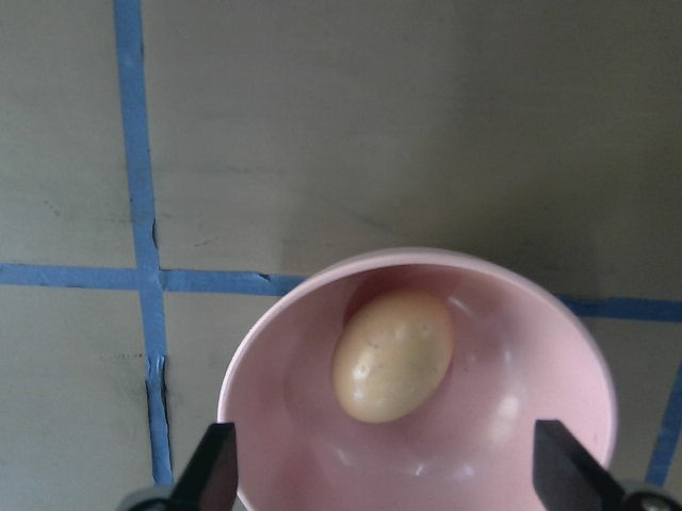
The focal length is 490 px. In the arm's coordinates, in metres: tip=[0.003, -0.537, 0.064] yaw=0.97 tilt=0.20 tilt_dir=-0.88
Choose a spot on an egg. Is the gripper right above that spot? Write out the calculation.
Egg: pixel (391, 359)
Going straight down, the gripper lands at: (380, 388)
Offset right in the image ~ 0.004 m
Offset up in the image ~ 0.012 m
Image right, in the arm's axes = (cos(yaw), sin(yaw)) = (cos(0.97), sin(0.97)) = (0.565, 0.825)
Image up, in the arm's axes = (-sin(yaw), cos(yaw)) = (-0.825, 0.565)
Move = offset right * image right + offset up * image up = 0.004 * (0.565, 0.825) + 0.012 * (-0.825, 0.565) = (-0.008, 0.010) m
Goal = tip + move = (0.003, -0.537) + (-0.008, 0.010) = (-0.005, -0.527) m
Length of the move = sqrt((-0.008)**2 + 0.010**2) = 0.013 m
Lined up (within 0.02 m)? 0.013 < 0.02, so yes
